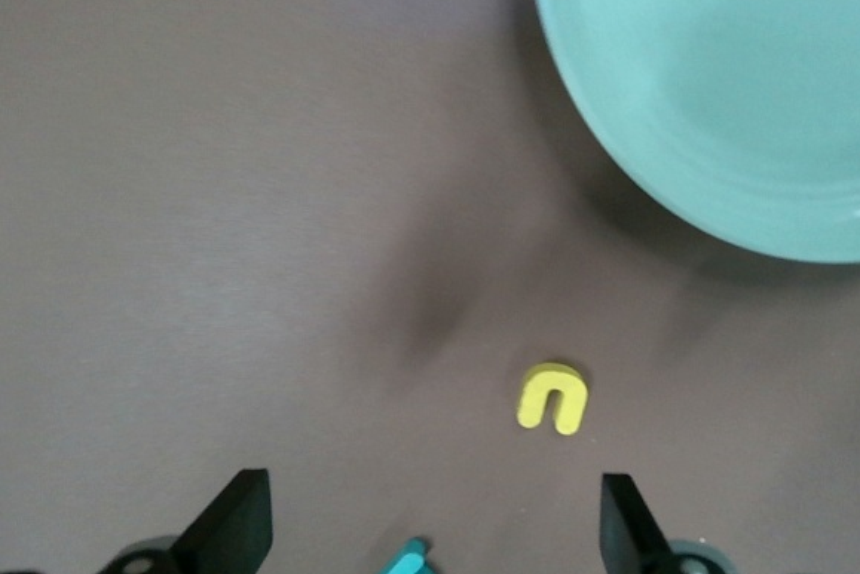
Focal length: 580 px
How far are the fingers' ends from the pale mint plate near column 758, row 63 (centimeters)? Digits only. 16.5
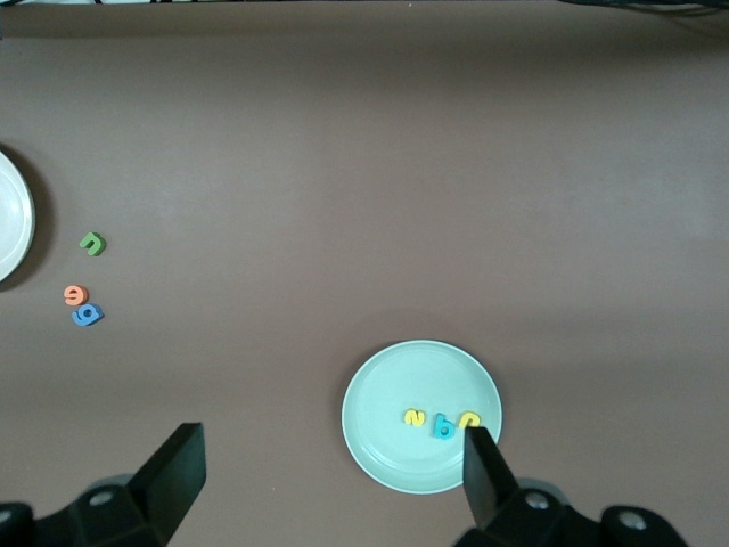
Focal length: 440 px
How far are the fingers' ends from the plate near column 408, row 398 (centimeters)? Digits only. 41.6
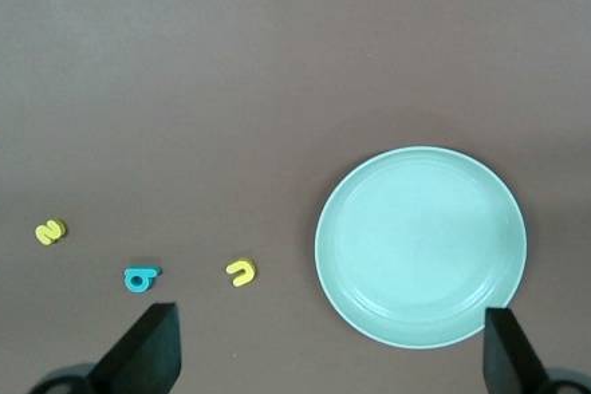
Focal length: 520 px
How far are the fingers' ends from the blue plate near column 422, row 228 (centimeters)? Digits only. 34.6
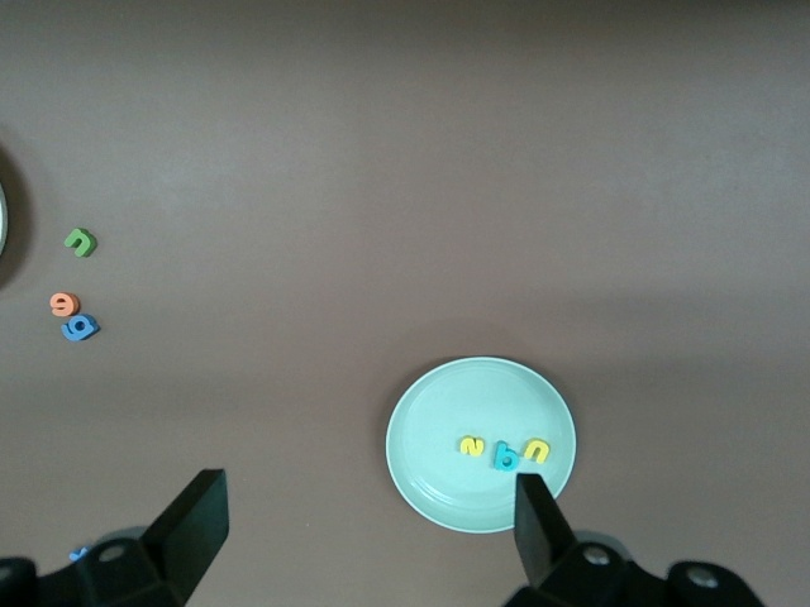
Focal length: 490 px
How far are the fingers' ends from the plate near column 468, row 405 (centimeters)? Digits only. 37.2
